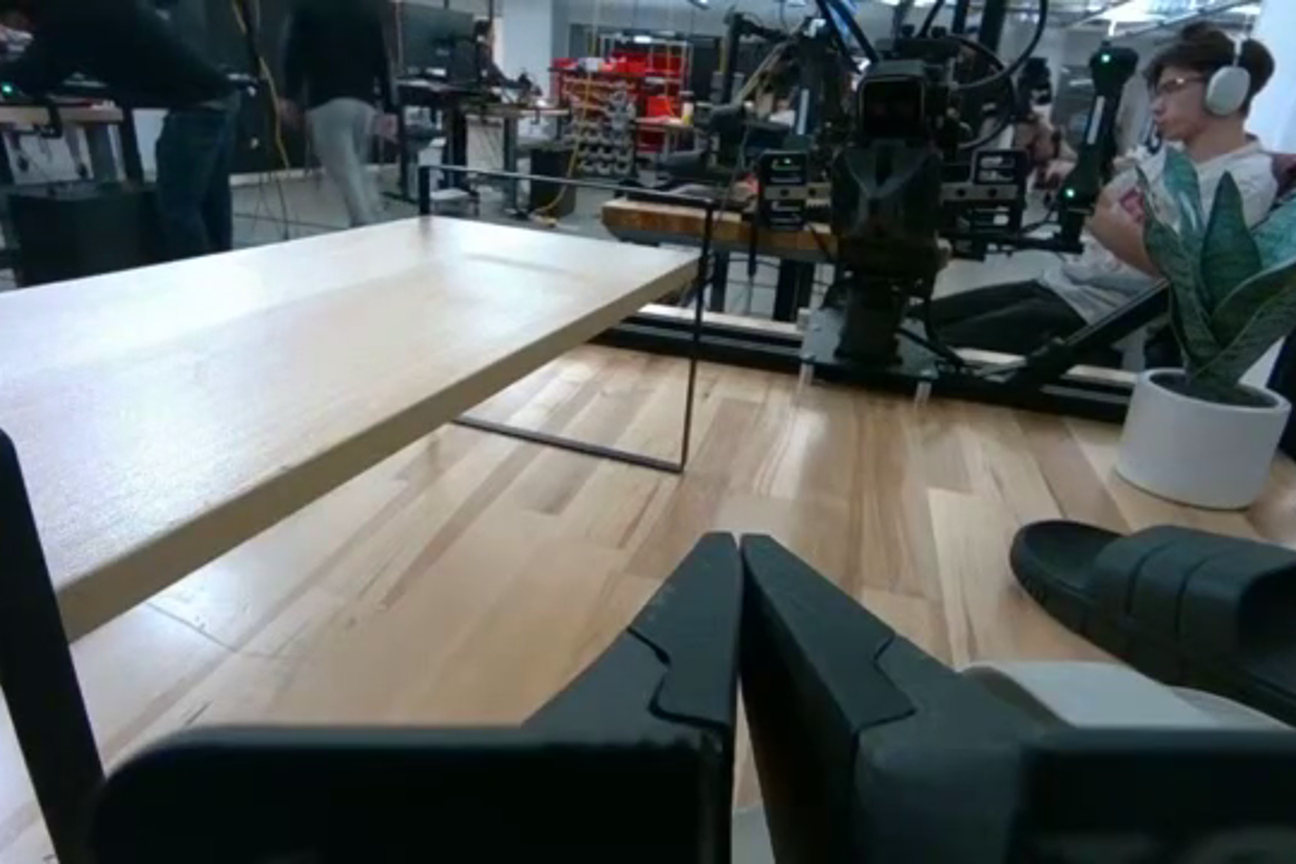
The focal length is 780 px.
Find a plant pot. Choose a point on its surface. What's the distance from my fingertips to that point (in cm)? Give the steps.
Where the fingertips would meet: pixel (751, 574), depth ≈ 11.0 cm
Plant pot: pixel (1198, 445), depth ≈ 53.8 cm
Forward = object depth - fingertip depth = 53.8 - 11.0 = 42.8 cm
Right of the fingertips ≈ 35.3 cm
Down from the fingertips ≈ -1.4 cm
Total distance = √(forward² + right² + down²) = √(42.8² + 35.3² + (-1.4)²) = 55.5 cm
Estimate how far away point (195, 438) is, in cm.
20.4
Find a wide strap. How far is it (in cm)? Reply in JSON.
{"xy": [1198, 584], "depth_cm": 36.0}
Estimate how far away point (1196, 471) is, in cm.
54.4
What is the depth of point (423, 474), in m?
0.503
